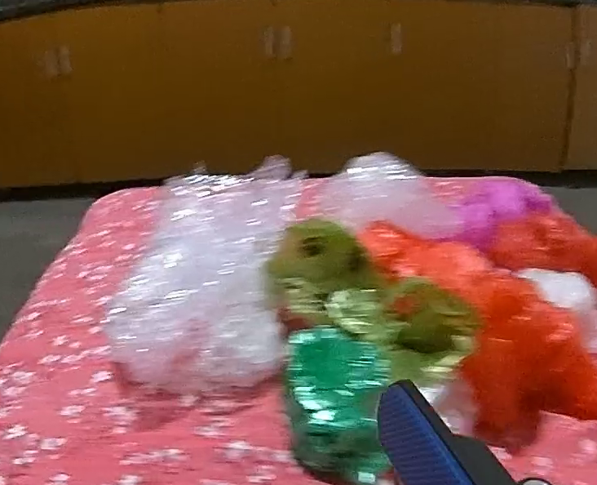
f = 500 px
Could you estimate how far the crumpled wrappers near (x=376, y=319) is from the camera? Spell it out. one foot
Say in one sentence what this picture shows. A pile of crumpled, shiny plastic in several colours lies on a patterned cloth in front of a row of cabinets.
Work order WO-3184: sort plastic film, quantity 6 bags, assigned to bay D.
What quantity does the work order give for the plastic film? 6 bags
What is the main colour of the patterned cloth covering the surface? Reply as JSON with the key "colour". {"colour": "pink"}
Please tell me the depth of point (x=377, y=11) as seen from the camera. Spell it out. five feet
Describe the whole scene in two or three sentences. Crumpled plastic pieces, some clear and others green, red and purple, are heaped on a surface covered with a patterned cloth. A row of brown cabinets stands behind it. Part of a dark blue and black gripper shows at the bottom edge.
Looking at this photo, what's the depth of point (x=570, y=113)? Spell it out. six feet
